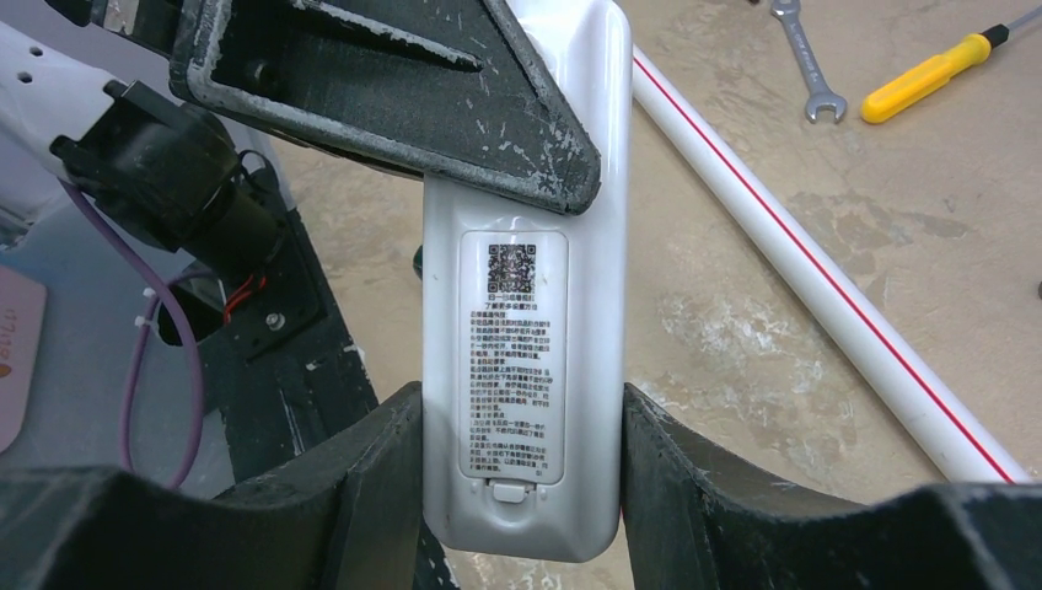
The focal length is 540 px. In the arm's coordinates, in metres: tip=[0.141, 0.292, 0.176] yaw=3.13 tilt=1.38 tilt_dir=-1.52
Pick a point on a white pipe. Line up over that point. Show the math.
White pipe: at (963, 449)
Spot straight below the gripper: (524, 396)
Error right in the image ≈ 0.153 m
Error up in the image ≈ 0.010 m (measured in the arm's xy plane; from this camera angle, the point appears below the landing spot)
Image right, in the arm's axes = (cos(yaw), sin(yaw)) = (cos(3.13), sin(3.13)) = (-1.000, 0.012)
Image up, in the arm's axes = (-sin(yaw), cos(yaw)) = (-0.012, -1.000)
Move = error right × image right + error up × image up = 0.153 × (-1.000, 0.012) + 0.010 × (-0.012, -1.000) = (-0.153, -0.008) m
Goal = tip + move = (0.141, 0.292) + (-0.153, -0.008) = (-0.012, 0.284) m
Distance to move = √((-0.153)² + (-0.008)²) = 0.153 m
Lined up to begin with (within 0.02 m)? 0.153 ≥ 0.02, so no
